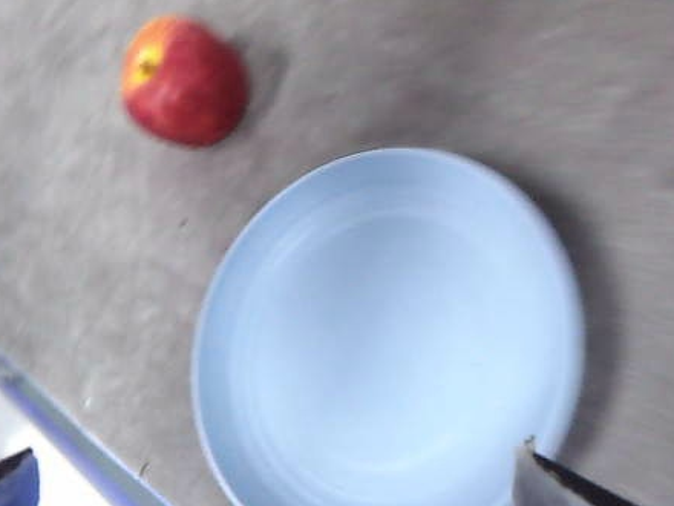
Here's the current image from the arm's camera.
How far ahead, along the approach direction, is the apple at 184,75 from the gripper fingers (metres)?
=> About 0.304 metres.
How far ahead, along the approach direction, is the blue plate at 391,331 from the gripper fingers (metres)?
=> About 0.200 metres.
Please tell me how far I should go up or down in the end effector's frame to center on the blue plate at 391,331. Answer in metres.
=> It's 0.049 metres down.
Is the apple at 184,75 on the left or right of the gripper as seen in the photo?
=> For the apple at 184,75, it's left.
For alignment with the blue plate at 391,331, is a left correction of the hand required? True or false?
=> false
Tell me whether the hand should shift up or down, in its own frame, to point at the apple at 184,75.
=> Move up.
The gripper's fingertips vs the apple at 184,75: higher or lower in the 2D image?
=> In the 2D image, the gripper's fingertips appear lower than the apple at 184,75.
